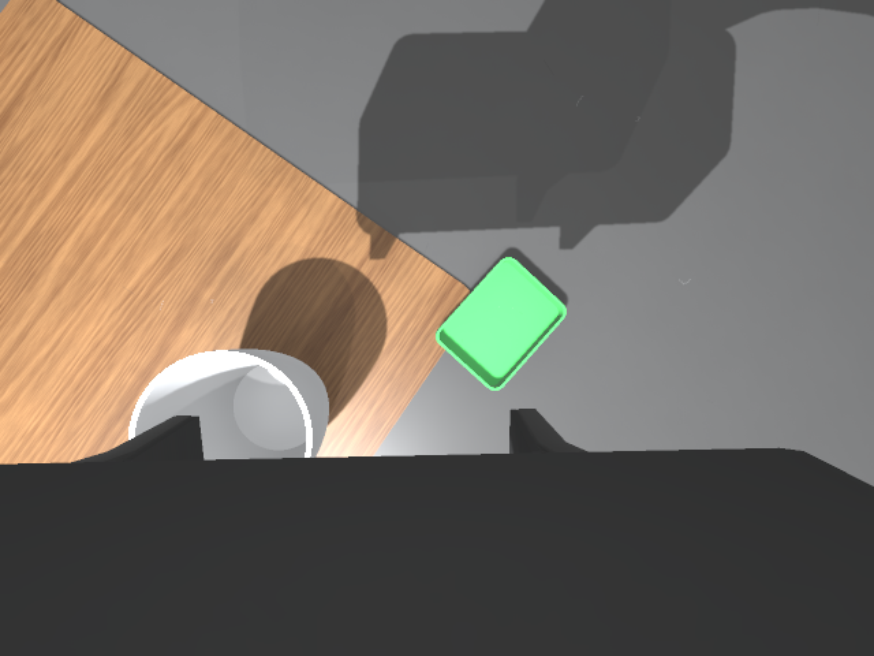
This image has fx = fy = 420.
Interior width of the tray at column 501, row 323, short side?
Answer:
approx. 5.0 cm
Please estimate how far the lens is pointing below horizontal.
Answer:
approx. 86 deg
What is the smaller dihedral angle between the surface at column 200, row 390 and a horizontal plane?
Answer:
approx. 84 deg
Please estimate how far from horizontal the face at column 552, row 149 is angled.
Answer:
approx. 0 deg
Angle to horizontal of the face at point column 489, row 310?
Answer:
approx. 0 deg
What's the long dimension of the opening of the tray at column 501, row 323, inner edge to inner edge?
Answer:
approx. 6.7 cm
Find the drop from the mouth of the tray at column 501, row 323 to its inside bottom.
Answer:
approx. 1.0 cm
